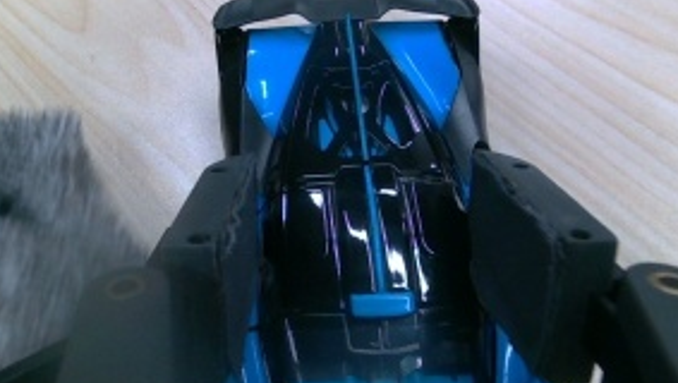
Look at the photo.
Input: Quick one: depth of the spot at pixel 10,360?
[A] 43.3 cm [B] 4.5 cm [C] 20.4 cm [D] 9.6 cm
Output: D
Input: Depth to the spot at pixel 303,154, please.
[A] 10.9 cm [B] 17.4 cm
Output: A
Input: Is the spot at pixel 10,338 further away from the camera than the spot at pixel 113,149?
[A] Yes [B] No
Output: B
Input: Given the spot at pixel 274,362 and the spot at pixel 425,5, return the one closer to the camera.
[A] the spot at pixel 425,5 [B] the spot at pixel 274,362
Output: B
